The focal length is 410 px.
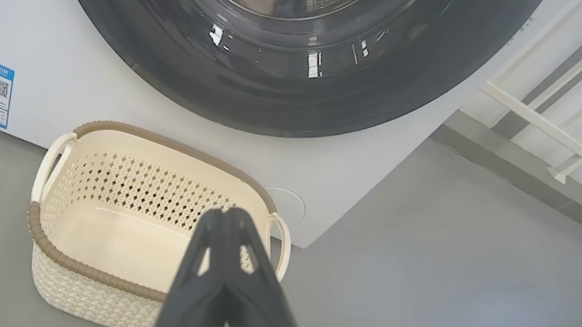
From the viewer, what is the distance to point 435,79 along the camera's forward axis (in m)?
0.438

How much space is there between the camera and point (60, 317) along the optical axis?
1.383ft

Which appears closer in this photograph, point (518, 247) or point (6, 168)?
point (6, 168)

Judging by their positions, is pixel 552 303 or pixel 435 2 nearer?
pixel 435 2

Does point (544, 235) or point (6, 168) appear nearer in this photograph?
point (6, 168)

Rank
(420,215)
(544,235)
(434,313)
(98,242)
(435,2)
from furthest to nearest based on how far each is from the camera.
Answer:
(544,235), (420,215), (434,313), (98,242), (435,2)

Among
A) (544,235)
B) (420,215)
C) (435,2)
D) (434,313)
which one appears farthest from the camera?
(544,235)

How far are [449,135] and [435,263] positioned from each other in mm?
712

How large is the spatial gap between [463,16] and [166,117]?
34.7cm

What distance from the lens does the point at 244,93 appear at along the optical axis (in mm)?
436

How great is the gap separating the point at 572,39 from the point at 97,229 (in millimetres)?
1497

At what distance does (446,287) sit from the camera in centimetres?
87.8

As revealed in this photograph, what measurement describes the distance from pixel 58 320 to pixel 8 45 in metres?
0.318

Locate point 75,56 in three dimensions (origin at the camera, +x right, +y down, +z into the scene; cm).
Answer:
(-24.8, -12.4, 43.4)

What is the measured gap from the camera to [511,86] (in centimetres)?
145.9

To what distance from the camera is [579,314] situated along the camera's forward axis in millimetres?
1138

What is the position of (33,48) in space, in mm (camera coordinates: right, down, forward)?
(-294, -132, 423)

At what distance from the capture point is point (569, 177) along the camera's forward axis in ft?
5.570

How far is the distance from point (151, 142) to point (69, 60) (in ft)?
0.459

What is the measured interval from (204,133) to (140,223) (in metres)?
0.171

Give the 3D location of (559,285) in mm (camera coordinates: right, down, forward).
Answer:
(723, 329, 1189)

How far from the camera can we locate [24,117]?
19.14 inches

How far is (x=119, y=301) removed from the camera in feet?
1.281
